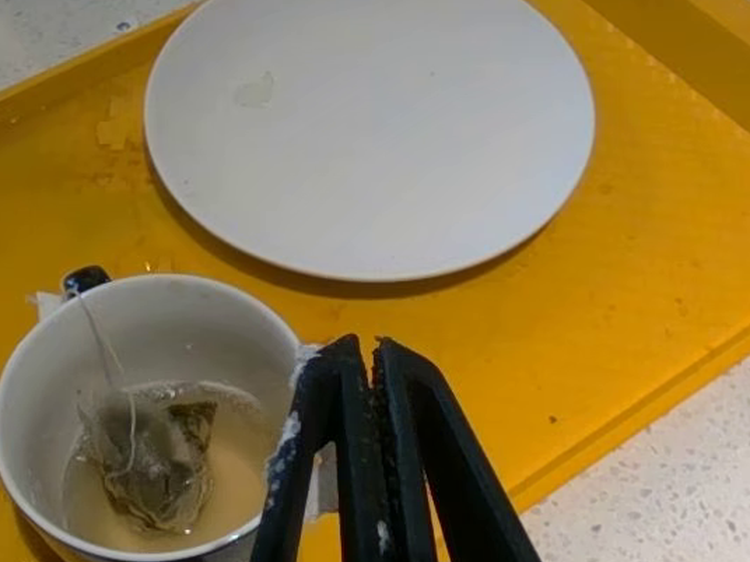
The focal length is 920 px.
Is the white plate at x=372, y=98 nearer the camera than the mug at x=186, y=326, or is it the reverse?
mug

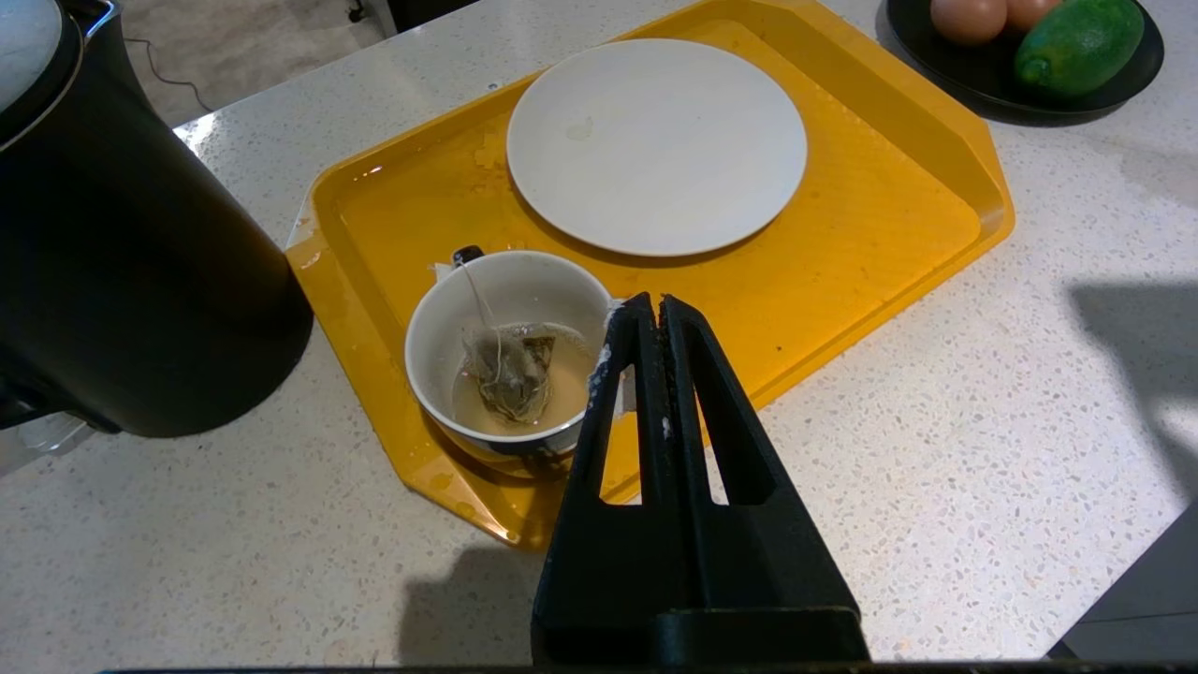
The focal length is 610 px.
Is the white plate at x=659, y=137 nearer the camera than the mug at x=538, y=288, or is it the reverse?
mug

